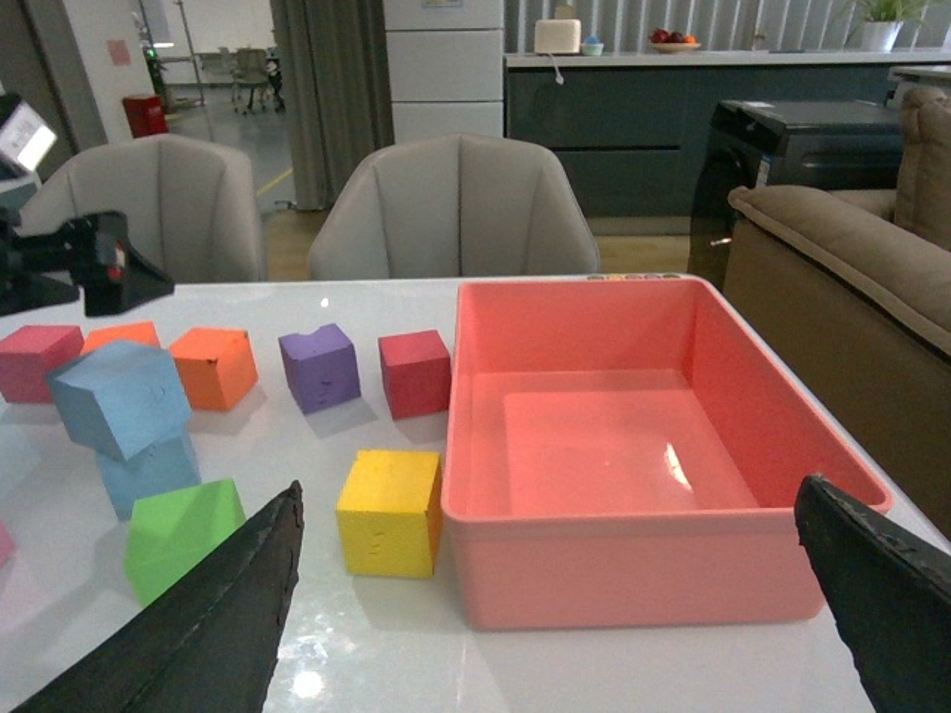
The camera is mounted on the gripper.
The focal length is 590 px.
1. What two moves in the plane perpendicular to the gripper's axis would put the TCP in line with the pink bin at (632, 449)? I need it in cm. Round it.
right 13 centimeters, down 26 centimeters
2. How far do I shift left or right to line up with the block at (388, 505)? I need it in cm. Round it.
left 7 centimeters
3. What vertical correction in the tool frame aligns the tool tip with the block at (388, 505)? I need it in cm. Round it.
down 20 centimeters
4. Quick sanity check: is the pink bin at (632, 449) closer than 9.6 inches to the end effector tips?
nope
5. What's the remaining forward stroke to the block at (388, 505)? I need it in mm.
about 207 millimeters
